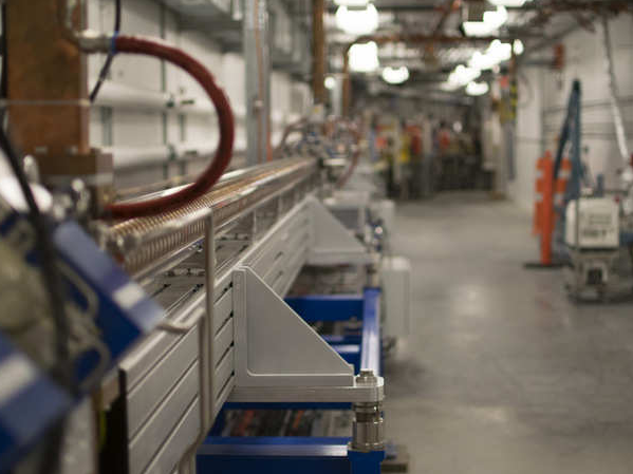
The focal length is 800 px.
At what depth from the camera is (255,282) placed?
72.4 inches

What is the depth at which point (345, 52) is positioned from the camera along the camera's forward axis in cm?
902

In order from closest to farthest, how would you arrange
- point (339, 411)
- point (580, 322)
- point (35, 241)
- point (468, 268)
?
point (35, 241) → point (339, 411) → point (580, 322) → point (468, 268)

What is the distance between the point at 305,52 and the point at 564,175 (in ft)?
12.7

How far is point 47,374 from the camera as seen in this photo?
670mm

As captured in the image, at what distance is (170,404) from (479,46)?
10277 mm

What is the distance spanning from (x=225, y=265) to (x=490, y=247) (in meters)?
7.46

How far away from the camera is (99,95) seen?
3661mm

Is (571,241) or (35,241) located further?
(571,241)

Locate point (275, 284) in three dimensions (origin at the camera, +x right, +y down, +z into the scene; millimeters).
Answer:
(-133, 154, 2595)

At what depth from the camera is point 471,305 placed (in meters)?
5.99

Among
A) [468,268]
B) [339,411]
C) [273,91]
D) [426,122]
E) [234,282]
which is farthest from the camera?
[426,122]

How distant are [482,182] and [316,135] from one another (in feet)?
45.0

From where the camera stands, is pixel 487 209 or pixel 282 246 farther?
pixel 487 209

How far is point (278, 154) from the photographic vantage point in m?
4.79

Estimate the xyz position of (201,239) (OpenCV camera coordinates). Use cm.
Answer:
(-23, 0, 161)

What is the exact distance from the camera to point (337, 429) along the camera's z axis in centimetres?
350

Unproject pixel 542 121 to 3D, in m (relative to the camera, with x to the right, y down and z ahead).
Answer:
(3.56, -1.81, 12.49)

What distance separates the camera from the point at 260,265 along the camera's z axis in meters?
2.28

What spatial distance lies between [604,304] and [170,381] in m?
5.29

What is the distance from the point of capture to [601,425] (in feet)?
11.5

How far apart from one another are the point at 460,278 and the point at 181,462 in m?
6.11
